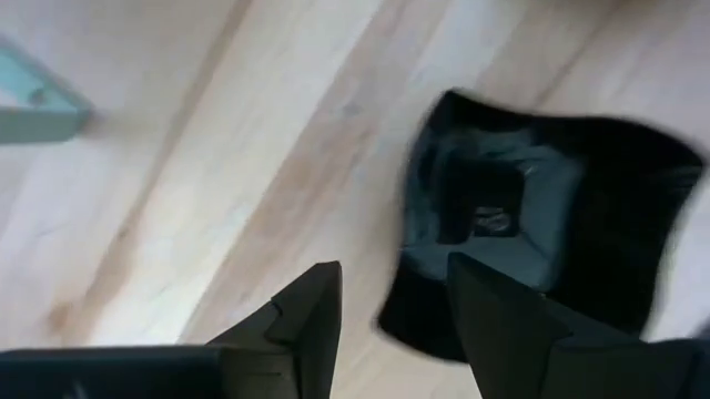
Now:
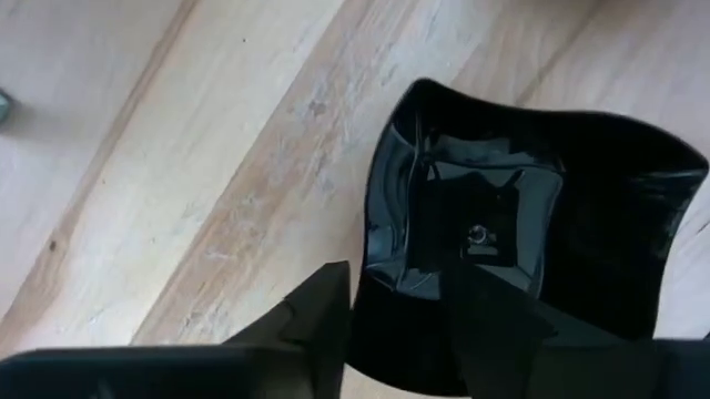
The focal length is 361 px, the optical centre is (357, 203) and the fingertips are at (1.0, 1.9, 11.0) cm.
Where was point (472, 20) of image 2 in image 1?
[495, 25]
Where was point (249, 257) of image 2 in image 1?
[292, 243]
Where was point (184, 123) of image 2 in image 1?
[234, 125]
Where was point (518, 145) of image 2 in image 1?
[538, 142]
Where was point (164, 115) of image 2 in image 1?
[216, 118]
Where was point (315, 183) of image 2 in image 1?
[351, 176]
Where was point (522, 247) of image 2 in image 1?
[539, 234]
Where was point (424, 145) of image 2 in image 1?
[451, 146]
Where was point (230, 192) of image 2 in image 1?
[274, 186]
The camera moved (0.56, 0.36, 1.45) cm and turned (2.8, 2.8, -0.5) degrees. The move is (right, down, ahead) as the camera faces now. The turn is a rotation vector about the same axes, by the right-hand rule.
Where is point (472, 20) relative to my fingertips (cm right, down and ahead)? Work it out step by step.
In image 1: (495, 25)
Lens distortion: small
Corrected for the turn = (495, 25) rotated by (-2.8, -2.8, 0.5) degrees = (474, 50)
Parallax in y = 50 - 20 = 30 px
Pixels from centre = 50 - 203 = -153 px
Depth = (focal length · move down - pixels from centre · move ahead) / parallax = (361 · 0.36 - (-153) · 1.45) / 30 = (129.96 - (-221.85)) / 30 = 351.81 / 30 = 11.7 cm
Right of the camera = (x - centre x) · depth / focal length = (472 - 357) · 11.7 / 361 = 3.7 cm
Down from the camera = (y - centre y) · depth / focal length = (20 - 203) · 11.7 / 361 = -5.9 cm
Offset = (right, down, depth) - fingertips = (3.7, -5.9, 11.7) - (1.0, 1.9, 11.0) = (2.7, -7.8, 0.7) cm
If I closed now, would that point be between the fingertips? no
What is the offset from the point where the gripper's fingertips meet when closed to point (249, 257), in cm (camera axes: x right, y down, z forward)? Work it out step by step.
In image 1: (292, 243)
Lens distortion: small
Corrected for the turn = (292, 243) rotated by (-2.8, -2.8, 0.5) degrees = (273, 261)
Parallax in x = 273 - 249 = 24 px
Pixels from centre = 273 - 357 = -84 px
Depth = (focal length · move right - pixels from centre · move ahead) / parallax = (361 · 0.56 - (-84) · 1.45) / 24 = (202.16 - (-121.8)) / 24 = 323.96 / 24 = 13.5 cm
Right of the camera = (x - centre x) · depth / focal length = (249 - 357) · 13.5 / 361 = -4.0 cm
Down from the camera = (y - centre y) · depth / focal length = (257 - 203) · 13.5 / 361 = 2.0 cm
Offset = (right, down, depth) - fingertips = (-4.0, 2.0, 13.5) - (1.0, 1.9, 11.0) = (-5.0, 0.1, 2.5) cm
If I closed now, would that point be between the fingertips? no
